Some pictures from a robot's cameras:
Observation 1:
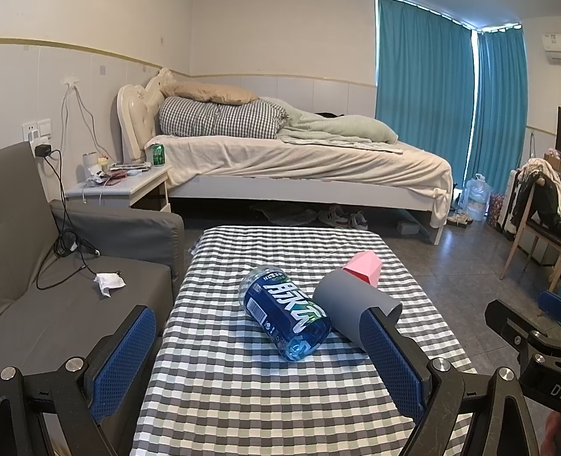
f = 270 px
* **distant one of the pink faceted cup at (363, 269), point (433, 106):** Point (433, 106).
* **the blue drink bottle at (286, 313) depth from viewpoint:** 27 centimeters.
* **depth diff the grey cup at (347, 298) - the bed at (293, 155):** -118 centimeters.
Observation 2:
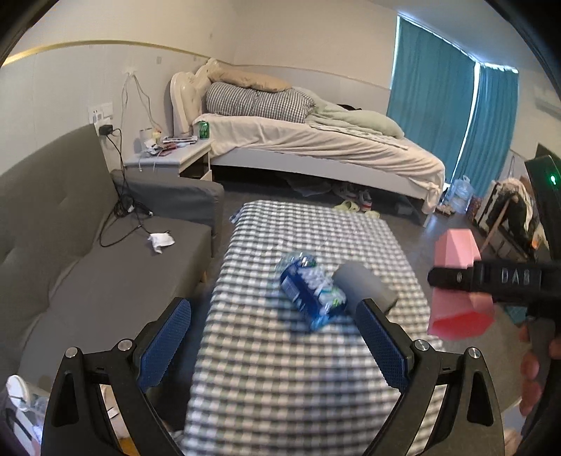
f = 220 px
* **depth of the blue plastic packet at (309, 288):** 28 centimeters.
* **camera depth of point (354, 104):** 227 centimeters.
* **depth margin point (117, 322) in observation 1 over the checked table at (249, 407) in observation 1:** 31 centimeters.
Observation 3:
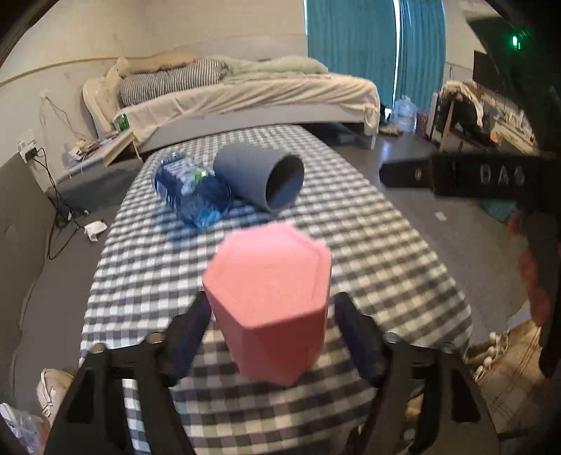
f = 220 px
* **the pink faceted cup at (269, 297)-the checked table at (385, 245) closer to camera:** The pink faceted cup.
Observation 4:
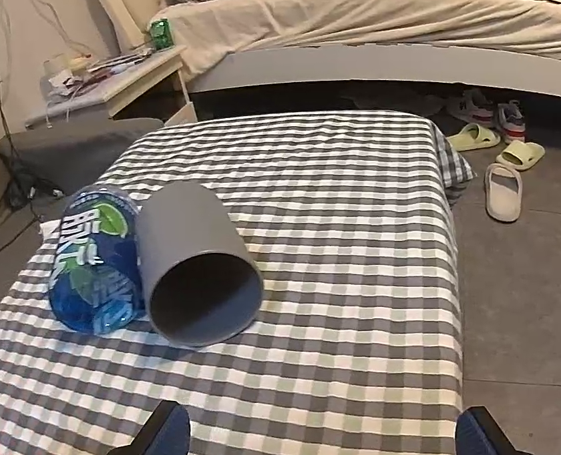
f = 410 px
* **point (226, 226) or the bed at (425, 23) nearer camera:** Point (226, 226).
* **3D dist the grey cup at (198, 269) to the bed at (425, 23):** 125 centimeters.
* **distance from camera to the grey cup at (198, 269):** 30 centimeters.
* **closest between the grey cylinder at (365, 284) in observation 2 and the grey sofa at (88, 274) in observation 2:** The grey cylinder.
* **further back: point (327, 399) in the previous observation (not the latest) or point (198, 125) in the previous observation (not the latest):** Point (198, 125) in the previous observation (not the latest).
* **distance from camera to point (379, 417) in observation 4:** 19 centimeters.
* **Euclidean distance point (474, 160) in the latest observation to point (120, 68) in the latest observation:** 124 centimeters.
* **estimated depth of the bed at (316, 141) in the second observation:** 132 centimeters.
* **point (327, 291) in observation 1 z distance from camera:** 31 centimeters.
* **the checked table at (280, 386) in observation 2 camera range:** 23 centimeters.
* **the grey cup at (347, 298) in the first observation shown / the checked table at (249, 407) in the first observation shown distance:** 16 centimeters.
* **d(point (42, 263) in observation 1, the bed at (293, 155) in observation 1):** 132 centimeters.
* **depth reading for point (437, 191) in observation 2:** 131 centimeters.
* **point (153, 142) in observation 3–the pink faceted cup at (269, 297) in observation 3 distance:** 156 centimeters.
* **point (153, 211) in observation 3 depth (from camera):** 28 centimeters.
